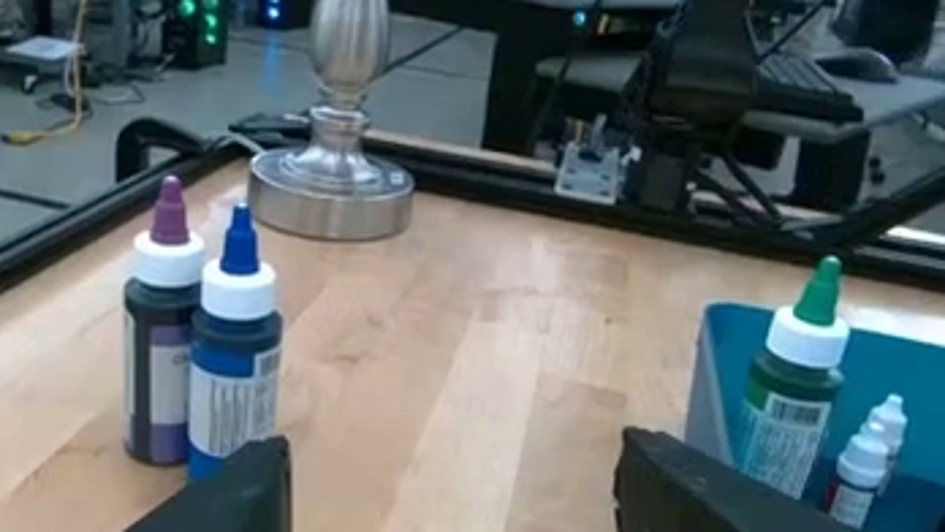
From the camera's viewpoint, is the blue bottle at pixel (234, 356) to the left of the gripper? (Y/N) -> Y
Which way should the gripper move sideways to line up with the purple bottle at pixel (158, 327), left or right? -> left
